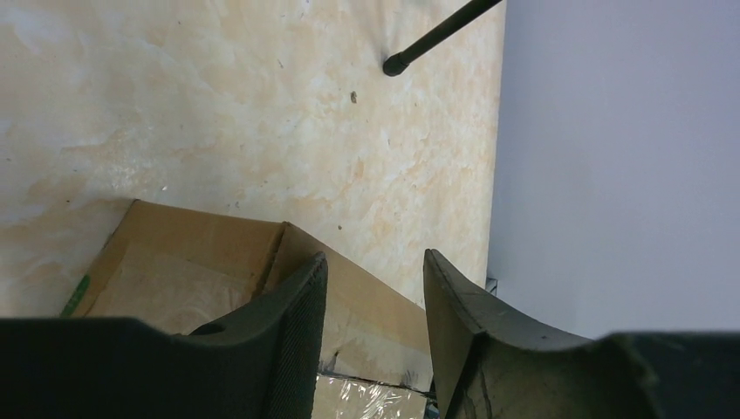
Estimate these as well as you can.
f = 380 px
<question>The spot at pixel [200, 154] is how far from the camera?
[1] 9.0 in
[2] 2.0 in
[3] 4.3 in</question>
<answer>1</answer>
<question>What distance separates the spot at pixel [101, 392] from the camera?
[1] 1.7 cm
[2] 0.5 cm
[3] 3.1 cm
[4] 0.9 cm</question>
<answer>3</answer>
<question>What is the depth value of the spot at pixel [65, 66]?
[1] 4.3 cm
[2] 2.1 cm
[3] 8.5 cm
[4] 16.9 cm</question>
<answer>4</answer>
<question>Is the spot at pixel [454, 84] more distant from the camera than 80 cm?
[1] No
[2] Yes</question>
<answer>1</answer>
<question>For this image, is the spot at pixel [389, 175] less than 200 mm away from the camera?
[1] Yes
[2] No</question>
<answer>2</answer>
